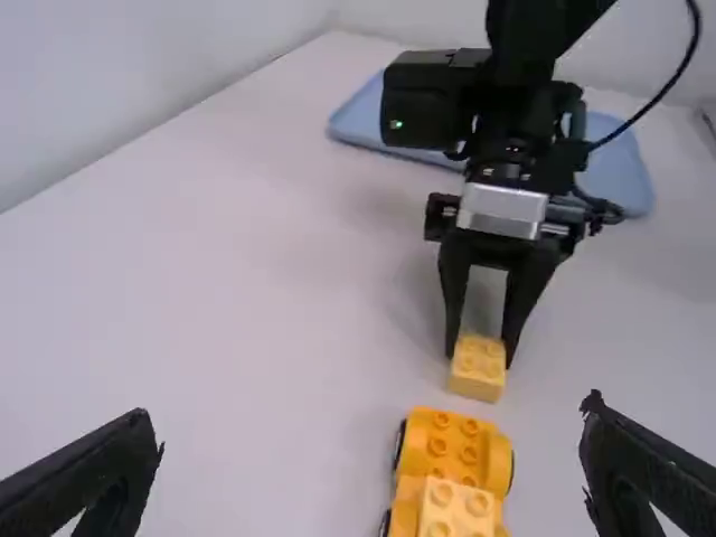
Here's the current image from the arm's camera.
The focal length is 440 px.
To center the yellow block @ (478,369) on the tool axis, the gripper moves 2.8 inches right and 4.1 inches down.
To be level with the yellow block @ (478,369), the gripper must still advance 6.0 inches.
